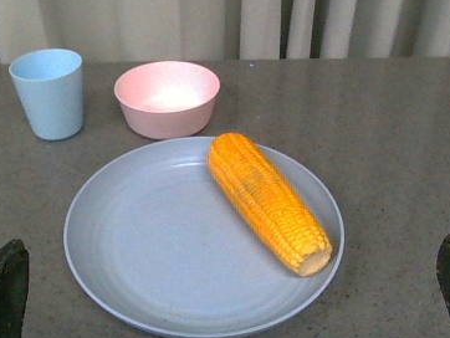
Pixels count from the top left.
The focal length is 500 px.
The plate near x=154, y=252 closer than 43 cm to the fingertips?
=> Yes.
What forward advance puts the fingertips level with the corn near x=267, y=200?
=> Around 10 in.
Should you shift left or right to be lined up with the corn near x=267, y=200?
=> Right.
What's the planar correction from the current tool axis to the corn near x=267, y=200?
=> 2 in right; 7 in down.
